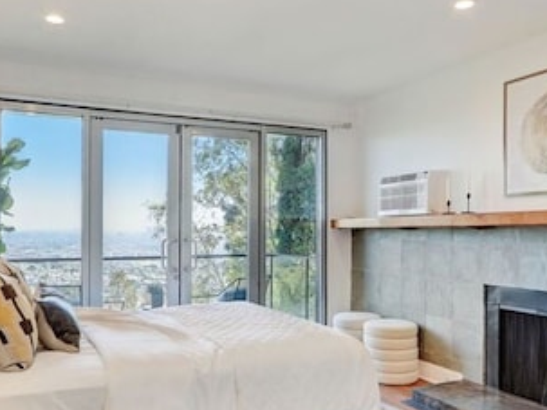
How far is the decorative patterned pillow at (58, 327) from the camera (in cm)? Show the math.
Opposite edges: (57, 296), (57, 350)
Real span ~ 25.1 cm
Span in pixels = 350 - 296 = 54 px
Focal length ~ 550 px
Depth = focal length * real span / span in pixels = 550 * 25.1 / 54 = 255.6 cm
